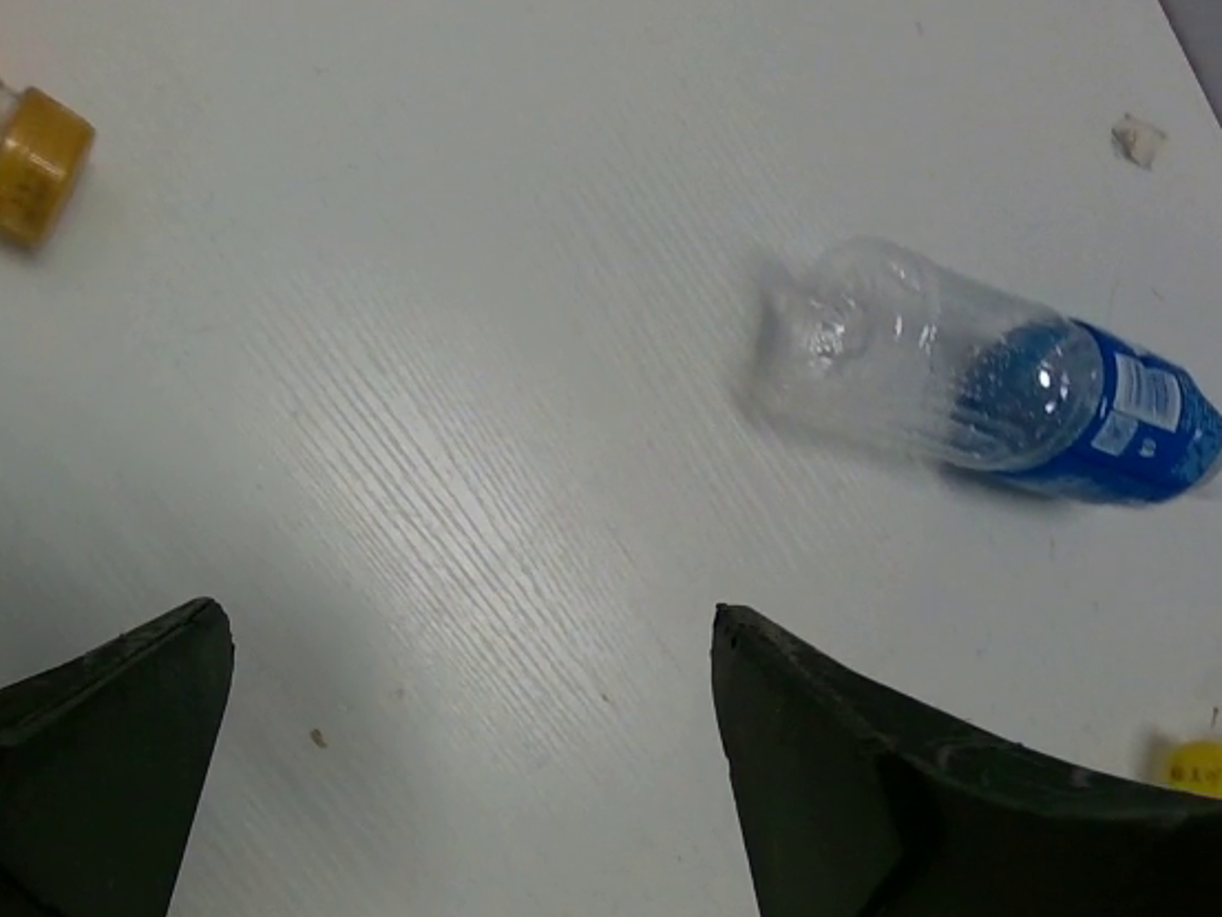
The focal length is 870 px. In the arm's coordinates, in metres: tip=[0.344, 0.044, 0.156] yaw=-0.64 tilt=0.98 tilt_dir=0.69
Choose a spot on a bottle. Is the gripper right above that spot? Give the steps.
Bottle: pixel (891, 352)
Going straight down, the gripper lands at: (338, 599)
Error right in the image ≈ 0.216 m
Error up in the image ≈ 0.096 m
Image right, in the arm's axes = (cos(yaw), sin(yaw)) = (cos(-0.64), sin(-0.64)) = (0.802, -0.597)
Image up, in the arm's axes = (-sin(yaw), cos(yaw)) = (0.597, 0.802)
Move = error right × image right + error up × image up = 0.216 × (0.802, -0.597) + 0.096 × (0.597, 0.802) = (0.231, -0.052) m
Target = tip + move = (0.344, 0.044) + (0.231, -0.052) = (0.575, -0.008) m
Distance to move = √(0.231² + (-0.052)²) = 0.237 m
Lined up (within 0.02 m)? 0.237 ≥ 0.02, so no
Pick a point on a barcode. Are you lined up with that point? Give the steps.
Barcode: pixel (1150, 394)
Going straight down, the gripper lands at: (338, 599)
Error right in the image ≈ 0.275 m
Error up in the image ≈ 0.071 m
Image right, in the arm's axes = (cos(yaw), sin(yaw)) = (cos(-0.64), sin(-0.64)) = (0.802, -0.597)
Image up, in the arm's axes = (-sin(yaw), cos(yaw)) = (0.597, 0.802)
Move = error right × image right + error up × image up = 0.275 × (0.802, -0.597) + 0.071 × (0.597, 0.802) = (0.263, -0.107) m
Target = tip + move = (0.344, 0.044) + (0.263, -0.107) = (0.607, -0.063) m
Distance to move = √(0.263² + (-0.107)²) = 0.284 m
Lined up (within 0.02 m)? 0.284 ≥ 0.02, so no
